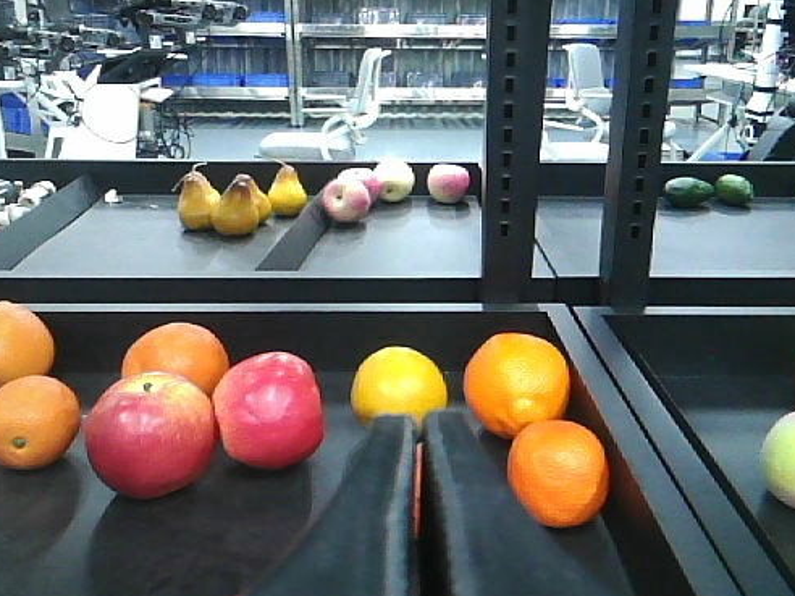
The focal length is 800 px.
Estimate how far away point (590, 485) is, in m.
0.557
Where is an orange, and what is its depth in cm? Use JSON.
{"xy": [558, 475], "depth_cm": 55.7}
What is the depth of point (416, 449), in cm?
10.3
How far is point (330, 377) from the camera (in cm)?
82.2
